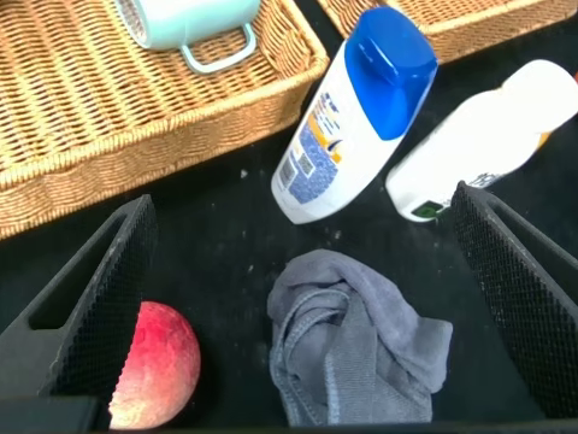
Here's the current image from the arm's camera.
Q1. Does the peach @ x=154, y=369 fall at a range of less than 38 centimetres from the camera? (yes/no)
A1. yes

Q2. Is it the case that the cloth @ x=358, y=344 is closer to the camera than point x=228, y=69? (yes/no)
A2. yes

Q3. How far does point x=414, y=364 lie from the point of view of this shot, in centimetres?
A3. That's 24.0 centimetres.

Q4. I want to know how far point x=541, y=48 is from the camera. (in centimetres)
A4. I'd say 50.9 centimetres.

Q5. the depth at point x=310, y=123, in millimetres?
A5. 234 millimetres, roughly.

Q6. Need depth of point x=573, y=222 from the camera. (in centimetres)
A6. Roughly 40.5 centimetres.

